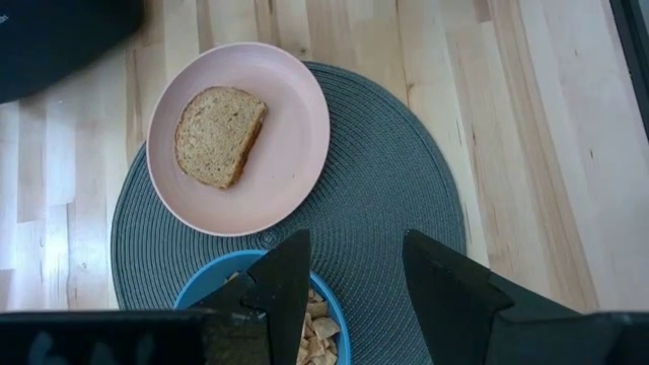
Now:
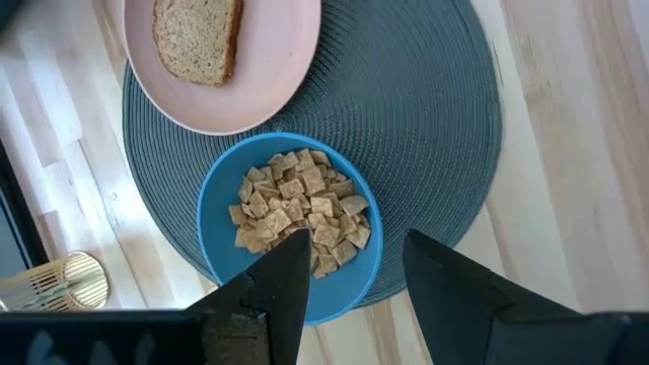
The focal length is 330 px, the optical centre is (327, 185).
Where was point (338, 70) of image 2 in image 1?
[332, 198]
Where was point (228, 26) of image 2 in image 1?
[244, 143]
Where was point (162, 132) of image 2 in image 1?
[155, 216]
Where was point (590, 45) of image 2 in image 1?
[541, 224]
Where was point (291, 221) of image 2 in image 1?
hidden
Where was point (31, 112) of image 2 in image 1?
[30, 168]
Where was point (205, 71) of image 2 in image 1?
[213, 174]
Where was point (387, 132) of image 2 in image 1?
[367, 262]
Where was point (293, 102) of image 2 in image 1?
[288, 218]
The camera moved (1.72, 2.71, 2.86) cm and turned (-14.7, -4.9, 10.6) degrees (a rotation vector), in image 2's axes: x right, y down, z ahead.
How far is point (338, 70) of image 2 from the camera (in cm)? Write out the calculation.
Same point in image 1: (332, 198)
Lens distortion: small
With the camera's turn undone = (332, 198) rotated by (14.7, 4.9, -10.6) degrees = (355, 109)
Disparity in y = 109 - 70 = 39 px
Pixels from centre = 109 - 185 = -76 px
Depth = (focal length * move down - pixels from centre * move ahead) / disparity = (330 * 2.71 - (-76) * 2.86) / 39 = (894.3 - (-217.36)) / 39 = 1111.66 / 39 = 28.5 cm
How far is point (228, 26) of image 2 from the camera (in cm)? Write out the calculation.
Same point in image 1: (244, 143)
Lens distortion: small
With the camera's turn undone = (244, 143) rotated by (14.7, 4.9, -10.6) degrees = (255, 69)
Disparity in y = 69 - 26 = 43 px
Pixels from centre = 69 - 185 = -116 px
Depth = (focal length * move down - pixels from centre * move ahead) / disparity = (330 * 2.71 - (-116) * 2.86) / 43 = (894.3 - (-331.76)) / 43 = 1226.06 / 43 = 28.5 cm
